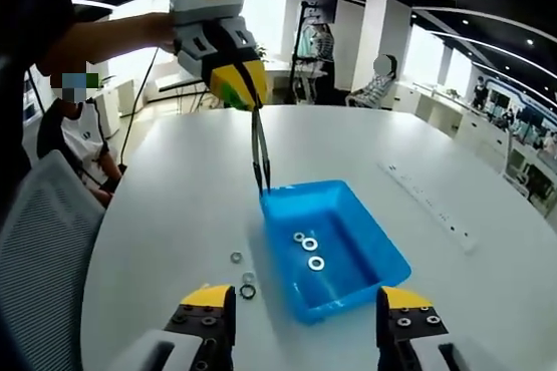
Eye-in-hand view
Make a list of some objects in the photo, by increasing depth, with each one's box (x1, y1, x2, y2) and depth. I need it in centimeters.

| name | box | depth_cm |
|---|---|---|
| metal washer | [242, 271, 256, 285] | 21.7 |
| metal washer | [308, 256, 325, 272] | 24.3 |
| blue plastic tray | [261, 180, 411, 324] | 25.6 |
| metal washer | [301, 238, 318, 252] | 26.4 |
| white power strip | [378, 162, 477, 254] | 30.0 |
| white cabinet | [392, 83, 421, 113] | 279.5 |

